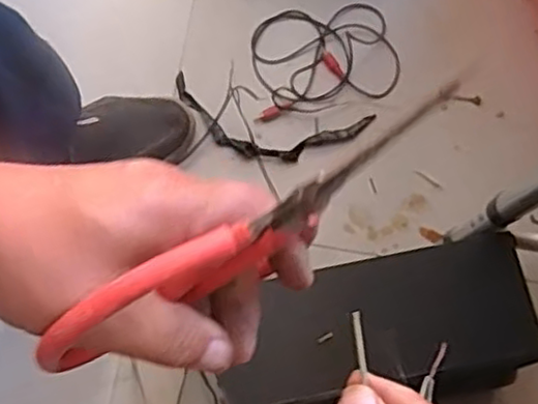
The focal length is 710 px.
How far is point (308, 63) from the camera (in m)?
0.794
